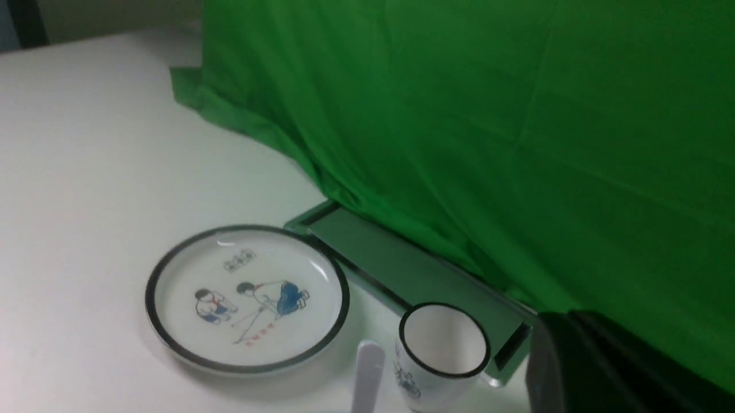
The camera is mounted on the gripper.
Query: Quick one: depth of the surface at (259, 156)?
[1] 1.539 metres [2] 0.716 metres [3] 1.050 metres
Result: [2]
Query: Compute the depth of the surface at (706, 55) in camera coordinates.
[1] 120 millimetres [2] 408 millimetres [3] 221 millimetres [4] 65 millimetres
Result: [2]
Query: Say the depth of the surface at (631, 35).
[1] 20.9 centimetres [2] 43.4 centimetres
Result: [2]
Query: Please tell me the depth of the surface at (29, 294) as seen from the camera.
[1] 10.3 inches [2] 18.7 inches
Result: [2]
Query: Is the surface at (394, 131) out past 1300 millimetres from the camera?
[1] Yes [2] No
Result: [2]
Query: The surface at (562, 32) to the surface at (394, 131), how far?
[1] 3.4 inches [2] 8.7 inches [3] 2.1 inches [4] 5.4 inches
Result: [2]
